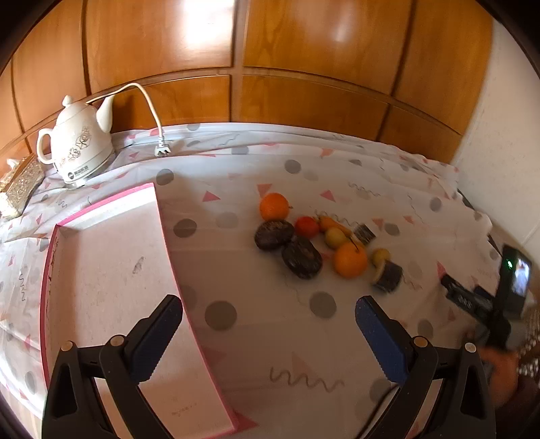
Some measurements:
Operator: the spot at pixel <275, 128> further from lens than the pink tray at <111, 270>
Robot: Yep.
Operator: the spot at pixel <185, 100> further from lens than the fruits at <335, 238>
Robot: Yep.
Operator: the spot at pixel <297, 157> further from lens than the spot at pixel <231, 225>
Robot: Yep.
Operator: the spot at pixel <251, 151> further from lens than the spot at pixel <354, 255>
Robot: Yep.
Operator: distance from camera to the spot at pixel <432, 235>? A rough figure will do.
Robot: 29 centimeters.
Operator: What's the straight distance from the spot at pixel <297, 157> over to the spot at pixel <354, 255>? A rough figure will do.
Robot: 22 centimeters.
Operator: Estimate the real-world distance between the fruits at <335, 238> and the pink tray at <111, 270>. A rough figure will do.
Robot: 27 centimeters.
